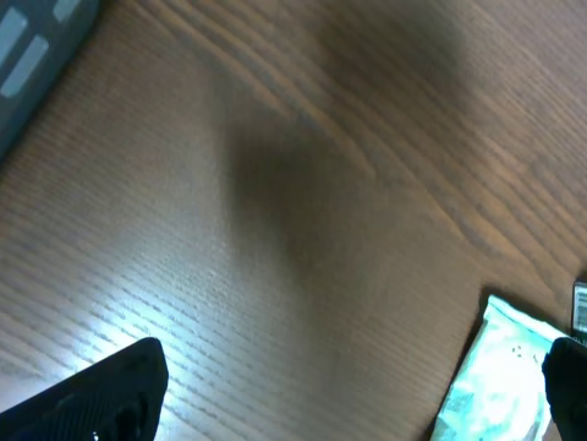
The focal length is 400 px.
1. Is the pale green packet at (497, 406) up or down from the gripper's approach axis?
Down.
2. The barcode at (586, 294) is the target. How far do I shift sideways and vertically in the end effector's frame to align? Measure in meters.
0.167m right, then 0.098m down.
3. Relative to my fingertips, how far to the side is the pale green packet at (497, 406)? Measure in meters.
0.089m right.
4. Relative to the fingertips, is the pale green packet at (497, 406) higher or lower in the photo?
Lower.
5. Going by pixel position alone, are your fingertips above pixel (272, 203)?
No.
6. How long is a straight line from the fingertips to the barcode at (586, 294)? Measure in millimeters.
250mm.
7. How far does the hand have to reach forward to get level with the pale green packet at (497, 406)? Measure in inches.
3.8in.
